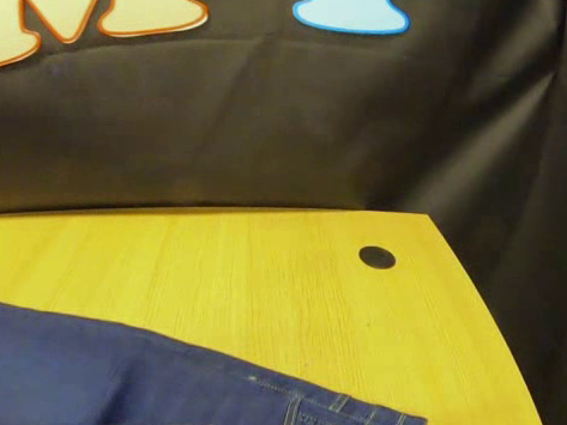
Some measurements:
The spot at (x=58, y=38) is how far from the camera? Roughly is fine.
I'd say 44 centimetres.
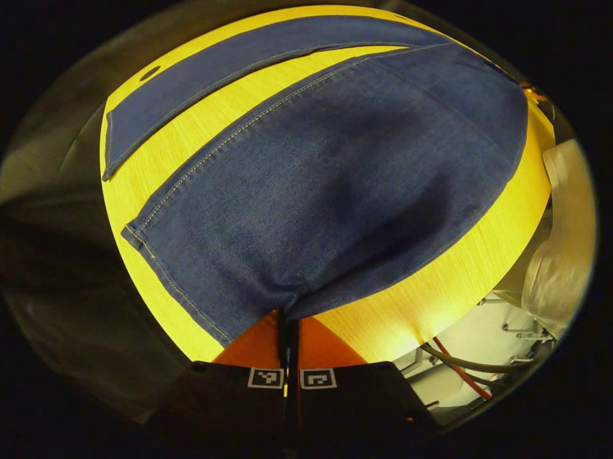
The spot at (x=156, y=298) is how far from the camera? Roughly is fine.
I'd say 15 centimetres.
